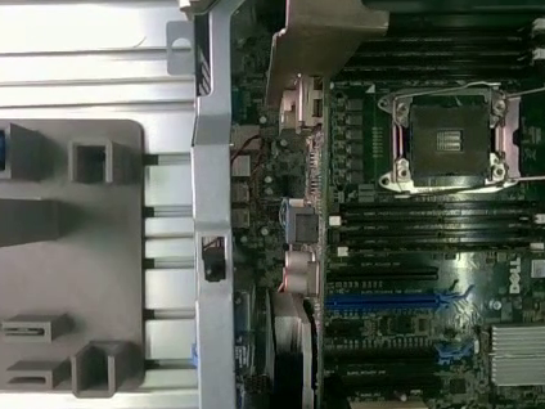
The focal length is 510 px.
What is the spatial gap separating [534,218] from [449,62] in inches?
4.99

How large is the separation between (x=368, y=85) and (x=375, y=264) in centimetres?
13.0

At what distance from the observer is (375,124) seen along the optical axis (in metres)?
0.371

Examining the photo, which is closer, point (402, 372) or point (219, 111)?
point (219, 111)

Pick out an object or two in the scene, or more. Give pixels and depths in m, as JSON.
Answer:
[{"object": "gpu", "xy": [292, 373], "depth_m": 0.133}]

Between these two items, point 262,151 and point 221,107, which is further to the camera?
point 262,151

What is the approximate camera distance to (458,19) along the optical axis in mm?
369

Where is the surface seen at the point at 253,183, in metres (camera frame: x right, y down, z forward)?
(-0.013, -0.015, 0.368)

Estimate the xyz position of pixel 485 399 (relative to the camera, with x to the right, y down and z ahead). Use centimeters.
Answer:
(15.9, 14.6, 36.8)

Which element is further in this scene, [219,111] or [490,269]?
[490,269]

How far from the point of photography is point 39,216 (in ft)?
1.168

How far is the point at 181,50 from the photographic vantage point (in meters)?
0.238

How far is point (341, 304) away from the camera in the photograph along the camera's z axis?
36.9 cm

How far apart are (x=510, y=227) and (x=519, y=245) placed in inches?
0.57

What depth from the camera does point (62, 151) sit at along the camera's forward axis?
15.26 inches

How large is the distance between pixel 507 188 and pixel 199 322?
26.0cm

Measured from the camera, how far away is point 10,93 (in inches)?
15.46

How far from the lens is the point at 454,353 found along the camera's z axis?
0.361m
